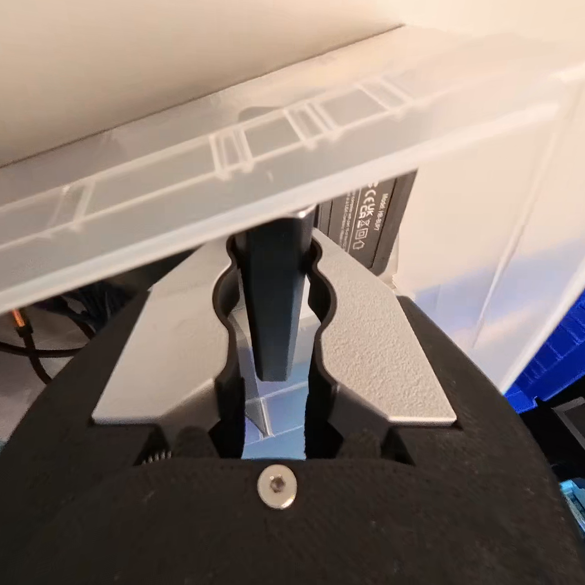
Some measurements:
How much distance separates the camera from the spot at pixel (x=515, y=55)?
0.078m
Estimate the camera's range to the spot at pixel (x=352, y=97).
0.089m
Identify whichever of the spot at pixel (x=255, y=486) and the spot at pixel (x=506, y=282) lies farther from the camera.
the spot at pixel (x=506, y=282)
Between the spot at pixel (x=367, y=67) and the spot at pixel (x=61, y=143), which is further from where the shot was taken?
the spot at pixel (x=61, y=143)
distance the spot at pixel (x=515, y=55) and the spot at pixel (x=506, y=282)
0.091m
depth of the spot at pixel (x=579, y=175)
0.091m
